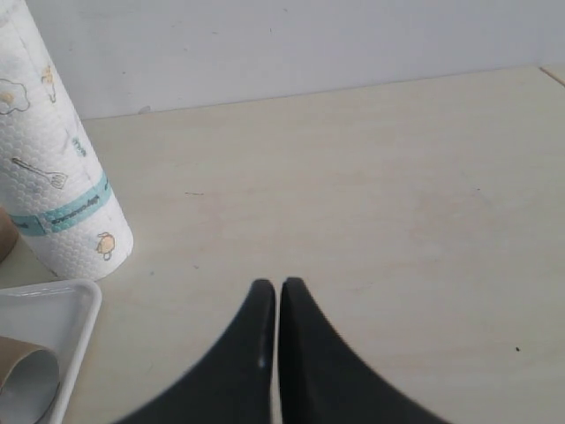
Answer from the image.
Compute the left/right, up/down and forward/back components of the move to the white tray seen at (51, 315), in the hand frame. Answer in centimetres.
Answer:
Roughly 19.0 cm to the left, 15.3 cm down and 21.0 cm forward.
By how much, and which way, is the paper towel roll seen at (57, 198) off to the side of the gripper? Answer in centimetres.
Answer:
17.1 cm to the left, roughly.
